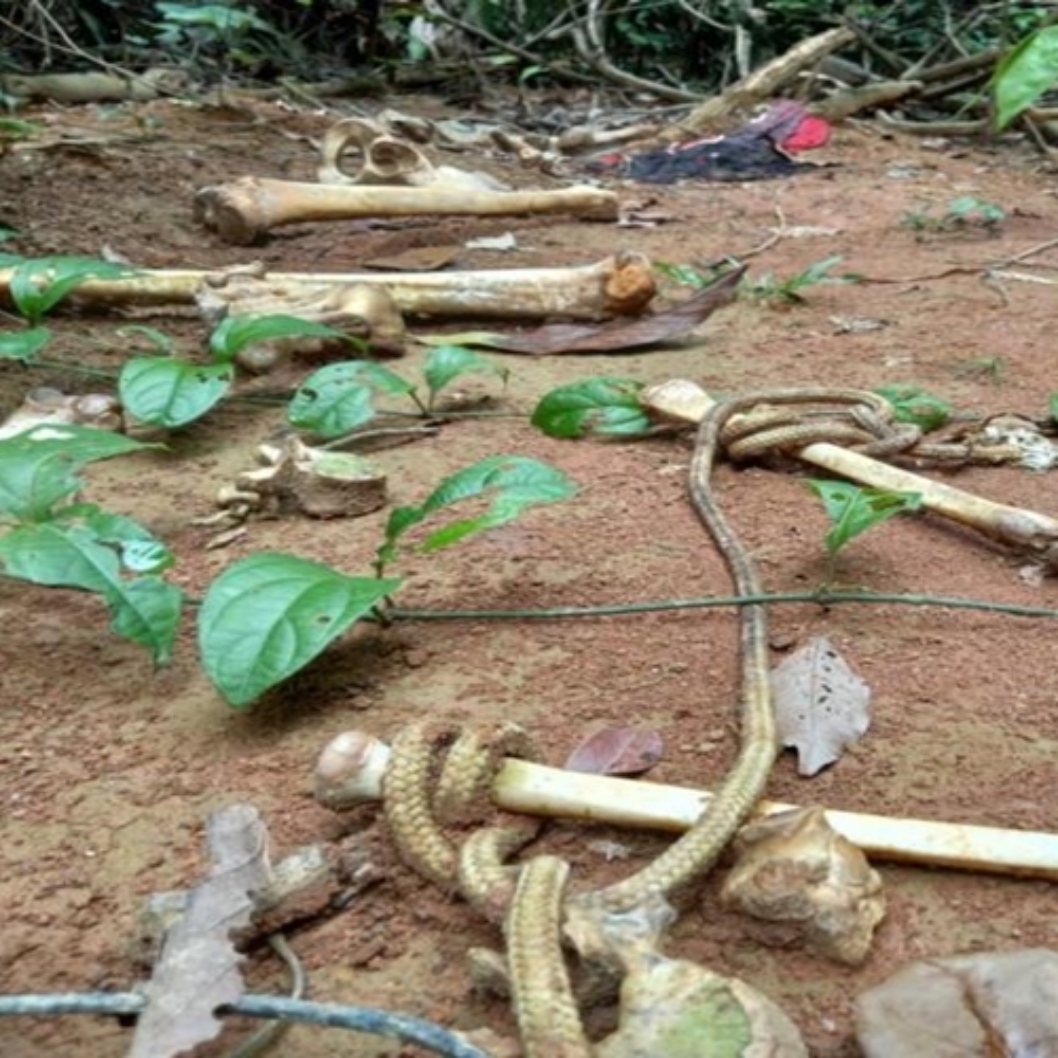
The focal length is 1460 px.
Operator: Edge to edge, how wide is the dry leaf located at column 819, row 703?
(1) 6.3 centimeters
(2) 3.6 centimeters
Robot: 2
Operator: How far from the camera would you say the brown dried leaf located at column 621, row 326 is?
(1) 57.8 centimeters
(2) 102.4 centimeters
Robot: 2
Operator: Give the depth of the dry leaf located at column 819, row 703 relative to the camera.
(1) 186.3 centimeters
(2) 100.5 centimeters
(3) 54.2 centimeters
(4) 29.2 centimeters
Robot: 3
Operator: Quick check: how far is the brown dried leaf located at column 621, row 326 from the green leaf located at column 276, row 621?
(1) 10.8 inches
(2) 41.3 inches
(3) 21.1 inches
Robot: 3
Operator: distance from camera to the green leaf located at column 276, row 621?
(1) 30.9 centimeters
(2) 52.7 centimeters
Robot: 2
